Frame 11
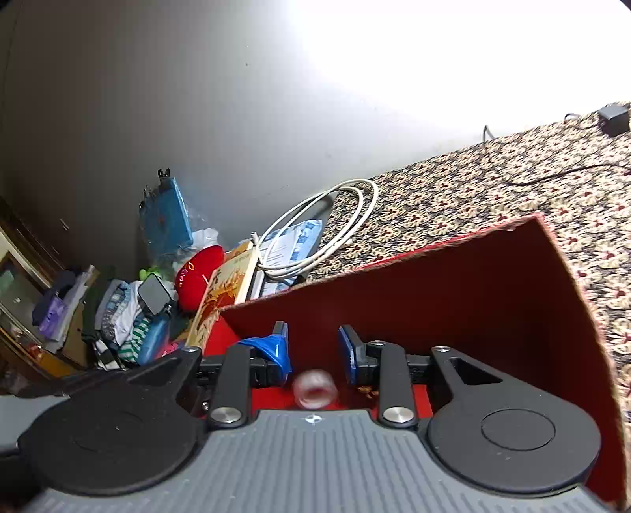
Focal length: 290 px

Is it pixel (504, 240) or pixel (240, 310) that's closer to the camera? Pixel (504, 240).
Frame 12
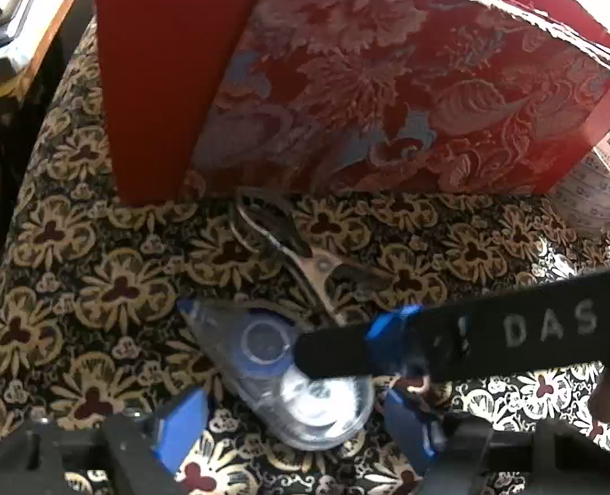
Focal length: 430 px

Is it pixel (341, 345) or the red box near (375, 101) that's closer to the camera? Pixel (341, 345).
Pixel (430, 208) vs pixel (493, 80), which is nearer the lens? Pixel (493, 80).
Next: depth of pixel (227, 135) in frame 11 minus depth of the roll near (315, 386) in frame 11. Approx. 32.4cm.
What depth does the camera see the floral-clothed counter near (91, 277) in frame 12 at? Approx. 16.3cm.
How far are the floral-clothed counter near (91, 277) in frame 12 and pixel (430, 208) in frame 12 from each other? Approx. 18.0cm.
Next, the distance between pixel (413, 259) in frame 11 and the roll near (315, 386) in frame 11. Approx. 15.6cm.
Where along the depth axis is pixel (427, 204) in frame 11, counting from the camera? Approx. 41.5cm.
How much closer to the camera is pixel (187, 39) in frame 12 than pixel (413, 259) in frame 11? 7.0cm.
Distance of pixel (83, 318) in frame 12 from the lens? Approx. 15.3cm.
